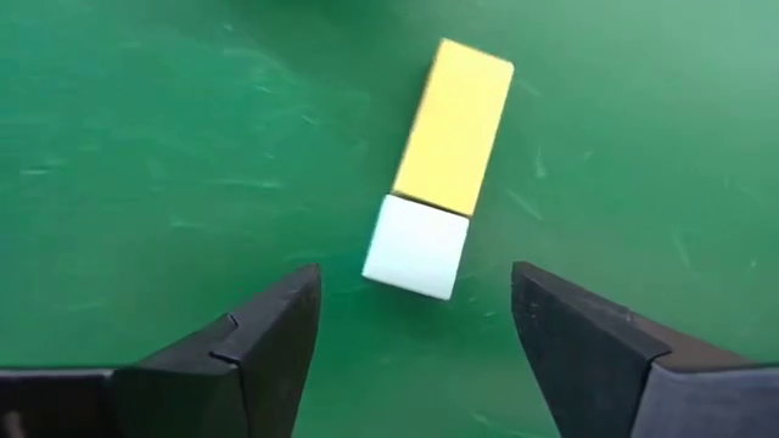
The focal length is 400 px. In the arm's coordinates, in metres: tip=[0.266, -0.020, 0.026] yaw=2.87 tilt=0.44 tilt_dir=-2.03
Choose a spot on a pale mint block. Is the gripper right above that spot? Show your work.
Pale mint block: at (416, 247)
Where the gripper would land: (410, 276)
Error right in the picture: about 0.002 m
Error up in the picture: about 0.010 m
Picture right, in the arm's axes = (cos(yaw), sin(yaw)) = (cos(2.87), sin(2.87)) = (-0.963, 0.268)
Picture up, in the arm's axes = (-sin(yaw), cos(yaw)) = (-0.268, -0.963)
Move = error right * picture right + error up * picture up = 0.002 * (-0.963, 0.268) + 0.010 * (-0.268, -0.963) = (-0.005, -0.009) m
New position = tip + move = (0.266, -0.020) + (-0.005, -0.009) = (0.261, -0.029) m
Distance to move = sqrt((-0.005)^2 + (-0.009)^2) = 0.010 m
Lined up (within 0.02 m)? 0.010 < 0.02, so yes
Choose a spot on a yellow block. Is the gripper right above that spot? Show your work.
Yellow block: at (453, 121)
Where the gripper would land: (410, 276)
Error right in the picture: about 0.016 m
Error up in the picture: about 0.056 m
Picture right, in the arm's axes = (cos(yaw), sin(yaw)) = (cos(2.87), sin(2.87)) = (-0.963, 0.268)
Picture up, in the arm's axes = (-sin(yaw), cos(yaw)) = (-0.268, -0.963)
Move = error right * picture right + error up * picture up = 0.016 * (-0.963, 0.268) + 0.056 * (-0.268, -0.963) = (-0.030, -0.050) m
New position = tip + move = (0.266, -0.020) + (-0.030, -0.050) = (0.236, -0.070) m
Distance to move = sqrt((-0.030)^2 + (-0.050)^2) = 0.058 m
Lined up (within 0.02 m)? 0.058 >= 0.02, so no
